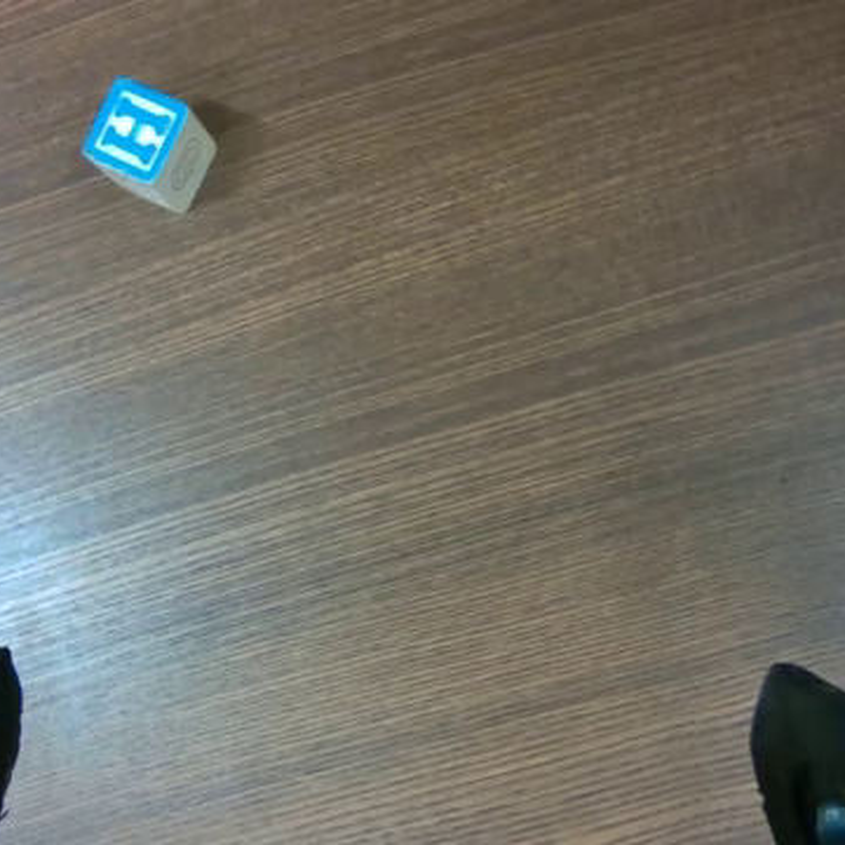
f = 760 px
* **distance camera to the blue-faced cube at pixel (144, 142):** 0.260 metres
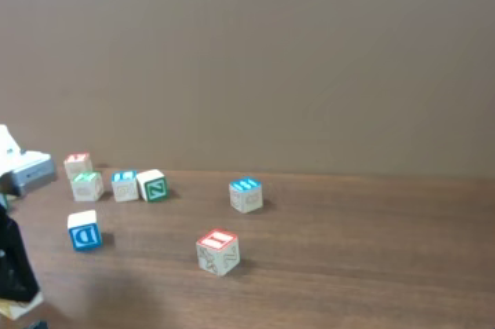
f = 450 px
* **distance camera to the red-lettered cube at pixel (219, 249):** 0.414 metres
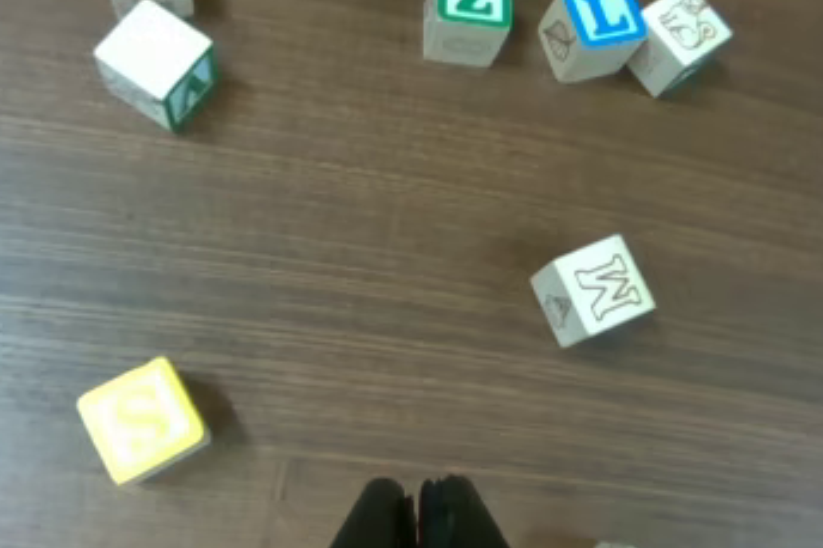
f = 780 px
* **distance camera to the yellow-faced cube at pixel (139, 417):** 0.239 metres
